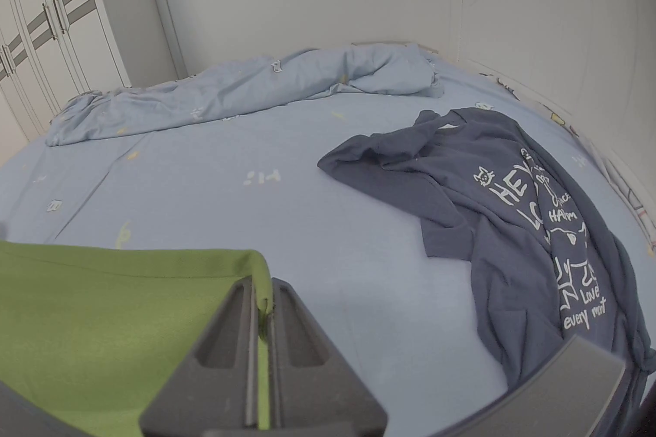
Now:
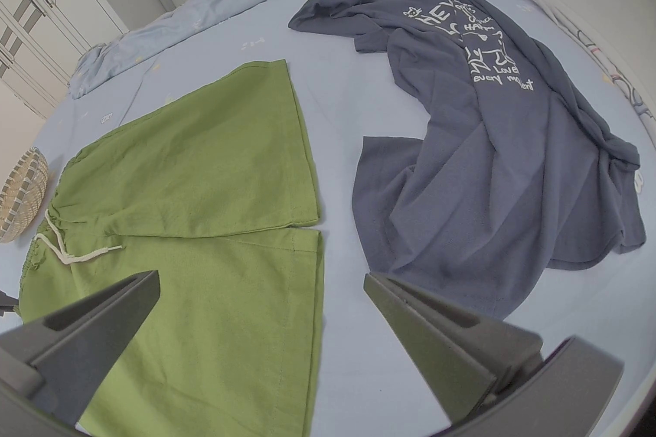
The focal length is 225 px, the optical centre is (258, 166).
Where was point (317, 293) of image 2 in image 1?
out of view
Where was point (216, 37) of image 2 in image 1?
[215, 141]
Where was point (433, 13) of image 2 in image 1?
[508, 182]
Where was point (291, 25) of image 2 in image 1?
[323, 165]
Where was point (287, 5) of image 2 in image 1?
[314, 124]
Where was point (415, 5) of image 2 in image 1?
[484, 164]
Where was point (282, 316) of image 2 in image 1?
out of view
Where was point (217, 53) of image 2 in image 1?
[210, 175]
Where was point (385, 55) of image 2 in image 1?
[465, 268]
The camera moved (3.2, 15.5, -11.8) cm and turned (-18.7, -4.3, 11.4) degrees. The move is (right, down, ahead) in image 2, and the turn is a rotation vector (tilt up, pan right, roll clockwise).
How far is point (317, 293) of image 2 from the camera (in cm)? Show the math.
In image 1: out of view, so can't triangulate
Depth by eye ≈ 15.2 cm
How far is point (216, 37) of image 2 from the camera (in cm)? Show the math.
In image 1: (215, 141)
Lens distortion: too large to triangulate
Depth by eye ≈ 51.5 cm
